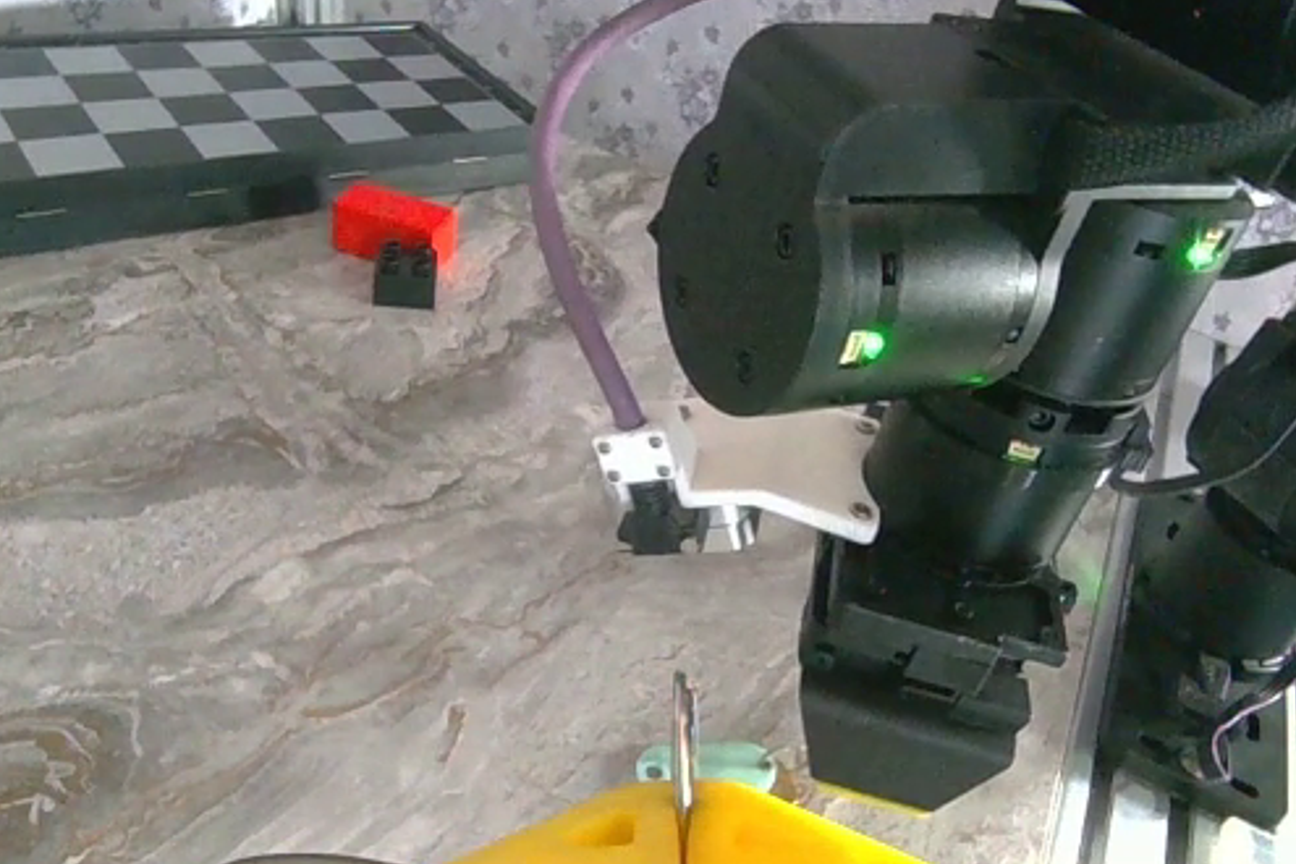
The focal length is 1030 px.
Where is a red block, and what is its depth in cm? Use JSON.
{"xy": [370, 216], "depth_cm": 55.2}
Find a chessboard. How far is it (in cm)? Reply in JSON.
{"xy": [9, 145], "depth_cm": 50.9}
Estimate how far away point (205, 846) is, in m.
0.30
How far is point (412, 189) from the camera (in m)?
0.62
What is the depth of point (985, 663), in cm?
24.9
